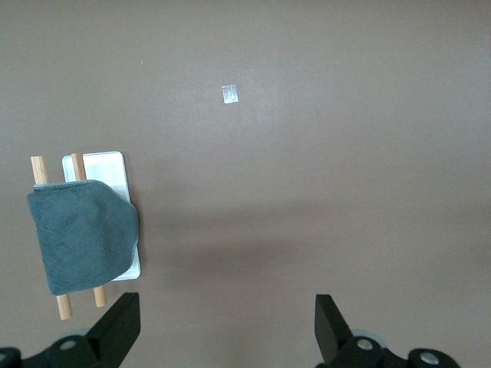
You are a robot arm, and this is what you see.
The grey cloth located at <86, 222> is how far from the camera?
44 centimeters
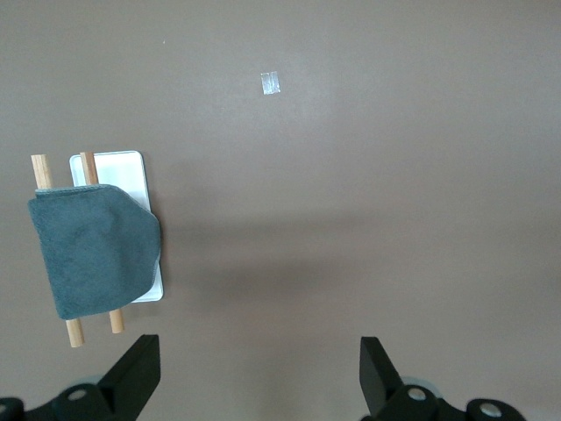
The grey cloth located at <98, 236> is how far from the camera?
42 centimeters
